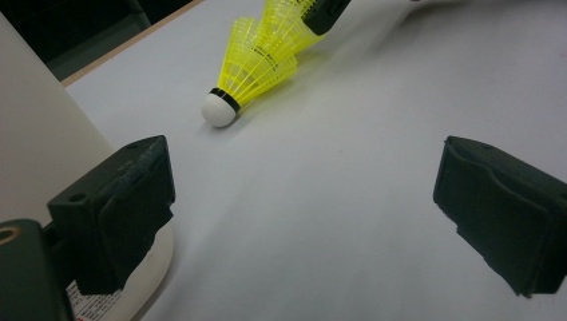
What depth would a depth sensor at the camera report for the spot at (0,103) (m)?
About 0.089 metres.

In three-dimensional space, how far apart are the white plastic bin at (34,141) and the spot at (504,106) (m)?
About 0.246 metres.

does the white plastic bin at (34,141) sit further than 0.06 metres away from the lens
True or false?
True.

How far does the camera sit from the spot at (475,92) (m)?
About 0.202 metres.

